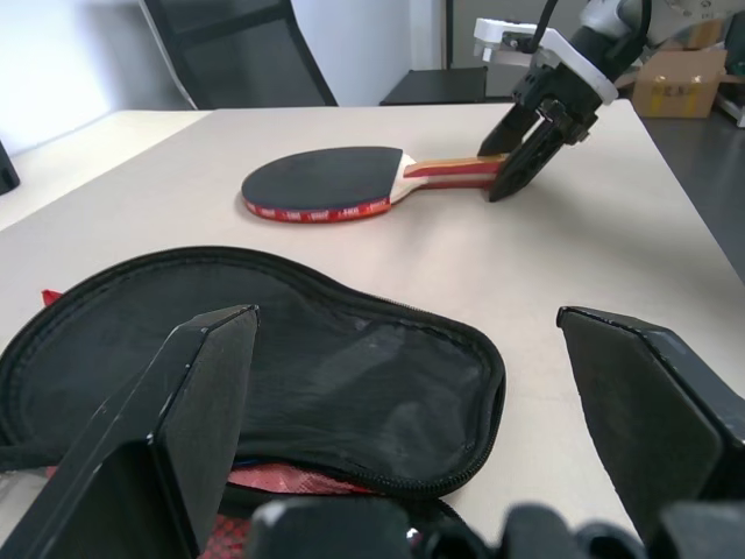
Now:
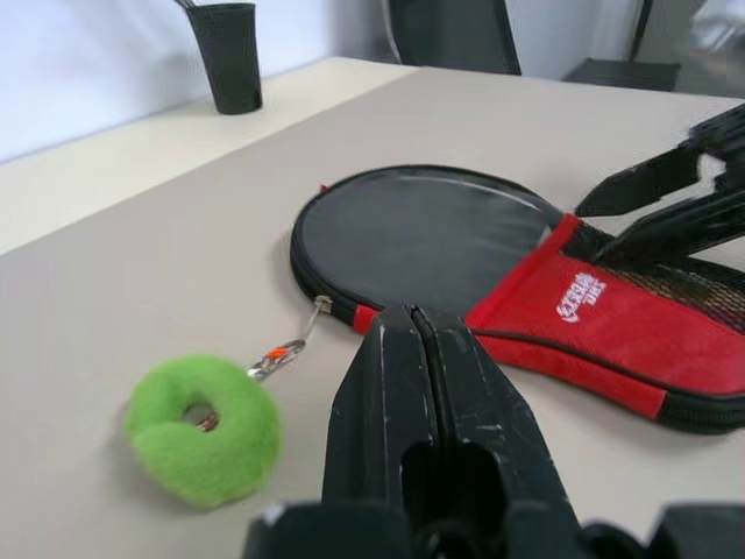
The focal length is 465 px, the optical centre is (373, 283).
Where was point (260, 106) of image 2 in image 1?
[16, 185]
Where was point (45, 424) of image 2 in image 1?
out of view
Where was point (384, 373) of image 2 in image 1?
on the gripper
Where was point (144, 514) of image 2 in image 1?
out of view
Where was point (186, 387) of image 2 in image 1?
out of view
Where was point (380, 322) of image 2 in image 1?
on the gripper
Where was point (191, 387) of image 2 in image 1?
out of view
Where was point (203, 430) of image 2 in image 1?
out of view
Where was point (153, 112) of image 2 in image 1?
out of view
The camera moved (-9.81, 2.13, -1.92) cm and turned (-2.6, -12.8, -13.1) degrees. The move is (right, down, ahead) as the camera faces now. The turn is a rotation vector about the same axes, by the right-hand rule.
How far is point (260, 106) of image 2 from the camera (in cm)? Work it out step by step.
Same point in image 1: (16, 185)
Lens distortion: small
With the camera's turn undone = (16, 185) rotated by (2.6, 12.8, 13.1) degrees = (184, 117)
Disparity in x = 184 − 260 = -76 px
Pixels from centre = 184 − 373 = -189 px
Depth = (focal length × move right − pixels from centre × move ahead) ÷ disparity = (465 × (-9.81) − (-189) × (-1.92)) ÷ (-76) = (-4561.65 − 362.88) ÷ (-76) = -4924.53 ÷ (-76) = 64.8 cm
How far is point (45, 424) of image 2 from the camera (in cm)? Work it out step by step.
Same point in image 1: out of view, so can't triangulate
Estimated depth ≈ 21.5 cm
